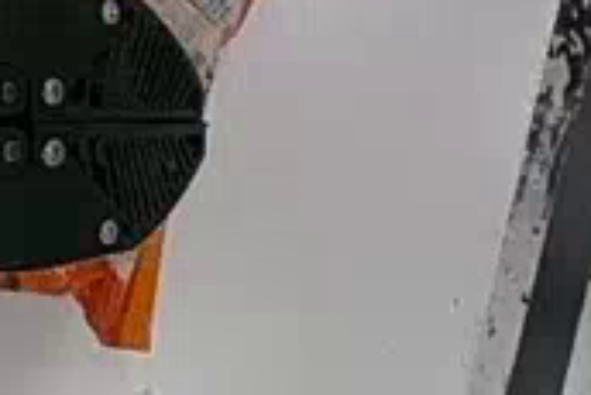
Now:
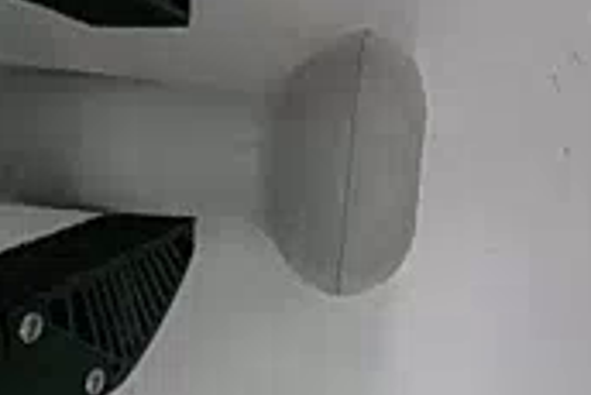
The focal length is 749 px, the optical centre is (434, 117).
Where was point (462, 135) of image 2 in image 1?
out of view
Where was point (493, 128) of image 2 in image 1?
out of view
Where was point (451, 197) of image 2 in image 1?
out of view
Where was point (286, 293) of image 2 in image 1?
out of view
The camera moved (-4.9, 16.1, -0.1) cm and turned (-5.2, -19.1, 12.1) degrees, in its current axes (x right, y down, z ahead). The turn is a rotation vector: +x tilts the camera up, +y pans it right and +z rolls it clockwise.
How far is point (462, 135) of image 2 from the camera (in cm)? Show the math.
In image 1: out of view, so can't triangulate
Estimated depth ≈ 26.8 cm
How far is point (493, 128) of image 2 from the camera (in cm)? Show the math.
In image 1: out of view, so can't triangulate
Estimated depth ≈ 27.5 cm
